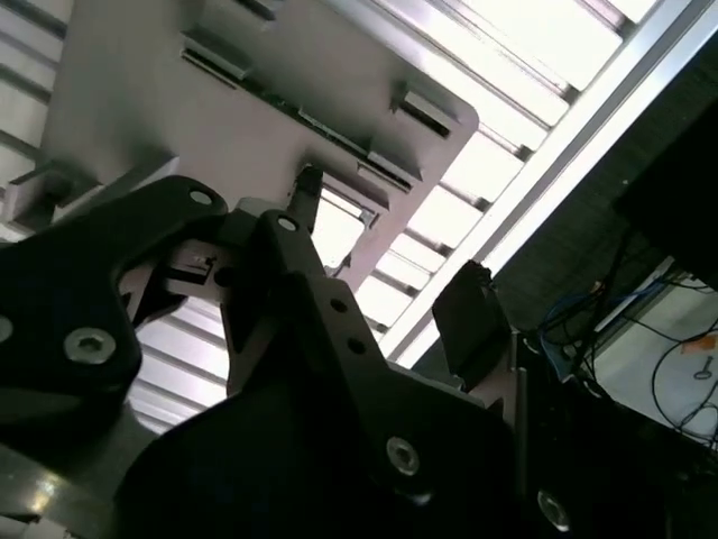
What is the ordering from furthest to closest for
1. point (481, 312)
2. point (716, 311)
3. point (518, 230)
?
1. point (716, 311)
2. point (518, 230)
3. point (481, 312)

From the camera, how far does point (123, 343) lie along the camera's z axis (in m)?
0.06

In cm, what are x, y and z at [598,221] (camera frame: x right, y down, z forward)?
(65.1, -12.3, 119.4)

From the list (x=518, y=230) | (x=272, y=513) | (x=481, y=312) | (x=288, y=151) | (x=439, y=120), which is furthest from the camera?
(x=518, y=230)

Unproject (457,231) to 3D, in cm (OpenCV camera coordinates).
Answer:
(6.6, -2.4, 29.6)

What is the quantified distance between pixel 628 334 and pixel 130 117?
4.326ft

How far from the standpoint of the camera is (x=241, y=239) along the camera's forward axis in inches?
4.20

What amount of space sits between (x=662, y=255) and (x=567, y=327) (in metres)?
0.32

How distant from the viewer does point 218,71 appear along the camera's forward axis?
221 mm

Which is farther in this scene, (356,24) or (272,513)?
(356,24)

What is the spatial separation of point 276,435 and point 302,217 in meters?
0.07

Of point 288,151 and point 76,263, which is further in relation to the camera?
point 288,151

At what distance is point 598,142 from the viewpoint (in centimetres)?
26.1

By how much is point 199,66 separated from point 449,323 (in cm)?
17.8

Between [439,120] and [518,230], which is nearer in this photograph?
[439,120]

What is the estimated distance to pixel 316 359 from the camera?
78 millimetres

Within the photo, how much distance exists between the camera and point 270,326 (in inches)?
3.69

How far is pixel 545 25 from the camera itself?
0.23 m

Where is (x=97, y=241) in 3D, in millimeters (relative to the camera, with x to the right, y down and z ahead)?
(-46, -4, 78)

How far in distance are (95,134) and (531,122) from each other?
0.26 m

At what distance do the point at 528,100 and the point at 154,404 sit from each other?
1.242 feet

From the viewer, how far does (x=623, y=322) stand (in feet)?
3.94

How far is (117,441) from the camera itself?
2.36 inches
